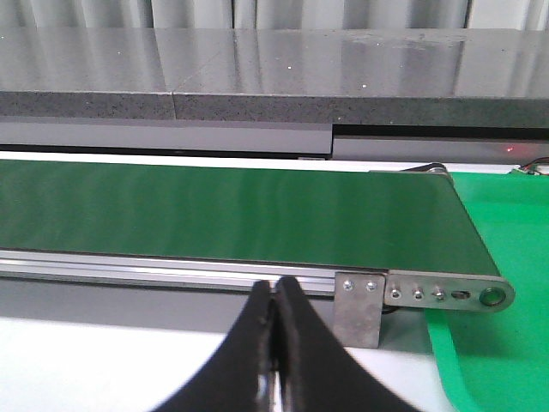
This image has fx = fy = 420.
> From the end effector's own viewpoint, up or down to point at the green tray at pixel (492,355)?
down
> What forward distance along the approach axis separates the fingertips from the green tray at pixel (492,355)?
around 15.0 cm
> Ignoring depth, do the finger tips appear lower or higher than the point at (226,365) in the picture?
higher
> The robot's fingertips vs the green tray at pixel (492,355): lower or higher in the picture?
higher
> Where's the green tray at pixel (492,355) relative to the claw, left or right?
right
